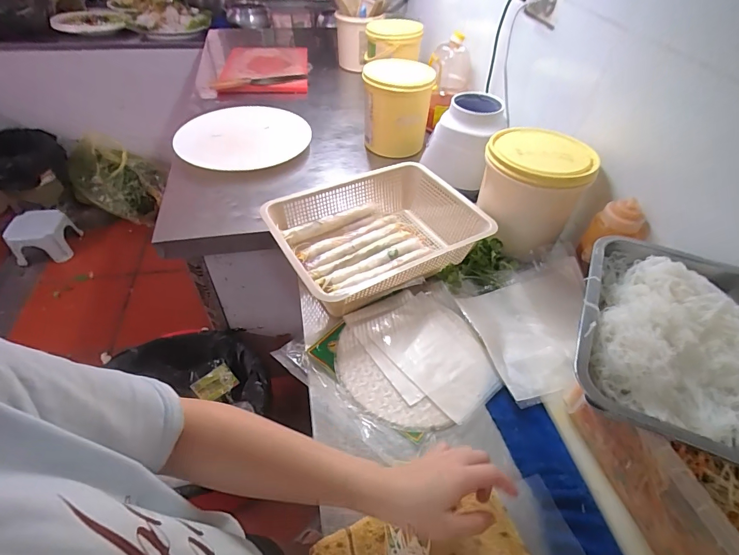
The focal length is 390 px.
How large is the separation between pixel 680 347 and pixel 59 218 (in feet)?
6.76

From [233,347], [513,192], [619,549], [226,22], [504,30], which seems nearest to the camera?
[619,549]

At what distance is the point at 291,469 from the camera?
13.43 inches

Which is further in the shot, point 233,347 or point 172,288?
point 172,288

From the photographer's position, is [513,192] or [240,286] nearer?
[513,192]

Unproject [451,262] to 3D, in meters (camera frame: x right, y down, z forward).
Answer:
(0.142, -0.027, 0.670)

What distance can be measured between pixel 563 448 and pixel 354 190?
1.750ft

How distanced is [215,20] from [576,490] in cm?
185.3

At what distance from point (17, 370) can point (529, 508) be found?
47.8 centimetres

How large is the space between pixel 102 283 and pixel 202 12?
1.21 m

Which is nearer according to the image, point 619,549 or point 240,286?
point 619,549

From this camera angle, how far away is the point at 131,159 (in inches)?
69.20

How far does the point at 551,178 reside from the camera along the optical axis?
1.915 feet

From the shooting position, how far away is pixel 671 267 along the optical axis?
0.43 metres

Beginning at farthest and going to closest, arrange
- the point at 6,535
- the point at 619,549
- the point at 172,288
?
the point at 172,288 → the point at 619,549 → the point at 6,535

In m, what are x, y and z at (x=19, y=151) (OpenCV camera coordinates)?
(-1.411, -0.509, 1.555)

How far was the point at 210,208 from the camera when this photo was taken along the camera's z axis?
807mm

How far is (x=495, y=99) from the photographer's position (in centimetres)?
82.1

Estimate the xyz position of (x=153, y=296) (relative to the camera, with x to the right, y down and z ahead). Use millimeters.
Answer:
(-978, 88, 1743)

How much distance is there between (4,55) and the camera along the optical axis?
4.736 feet

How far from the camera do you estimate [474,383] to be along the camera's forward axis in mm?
536

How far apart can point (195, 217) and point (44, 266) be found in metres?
1.40

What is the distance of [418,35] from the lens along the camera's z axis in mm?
1071
